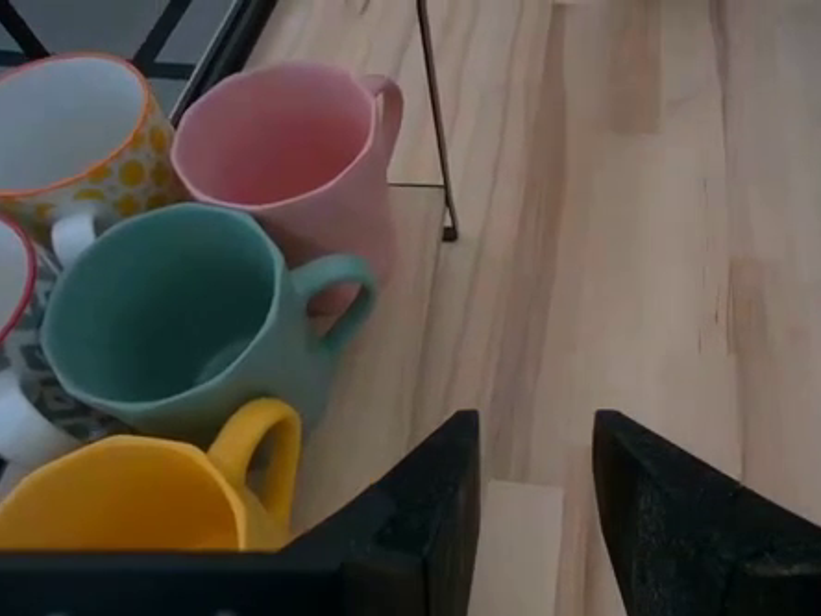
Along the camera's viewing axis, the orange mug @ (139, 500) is 21 cm out.
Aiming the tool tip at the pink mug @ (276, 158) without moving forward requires 12 cm left and 4 cm up.
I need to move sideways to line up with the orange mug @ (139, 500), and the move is 14 cm left.
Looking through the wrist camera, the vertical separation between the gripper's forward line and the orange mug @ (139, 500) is 7 cm down.
